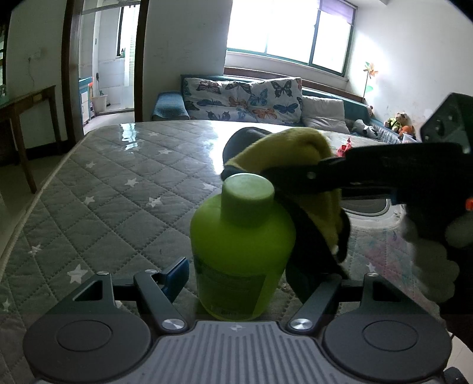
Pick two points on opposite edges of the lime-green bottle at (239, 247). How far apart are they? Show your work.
Physical size ≈ 5.5 cm
Endpoints: (193, 254), (295, 239)
Apparent size = sqrt((295 - 193)^2 + (254 - 239)^2) = 103 px
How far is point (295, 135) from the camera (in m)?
0.142
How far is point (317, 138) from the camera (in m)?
0.141
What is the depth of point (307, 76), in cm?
242.1
